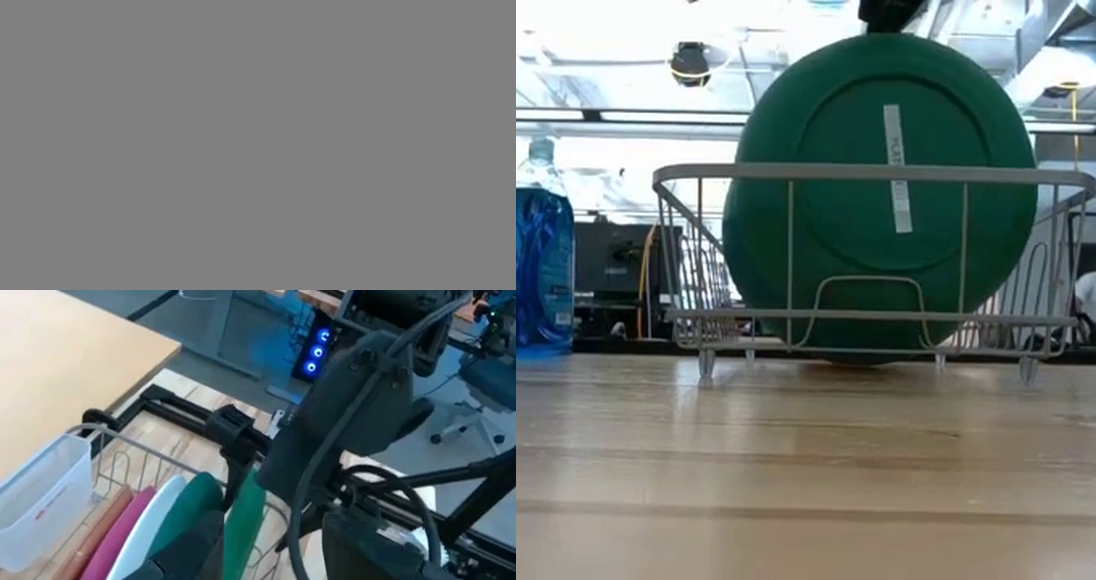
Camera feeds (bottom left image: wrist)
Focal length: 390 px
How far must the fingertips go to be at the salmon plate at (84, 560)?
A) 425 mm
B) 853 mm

A) 425 mm

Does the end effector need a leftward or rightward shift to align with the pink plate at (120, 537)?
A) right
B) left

B) left

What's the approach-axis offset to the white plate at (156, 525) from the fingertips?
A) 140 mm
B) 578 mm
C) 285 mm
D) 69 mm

C) 285 mm

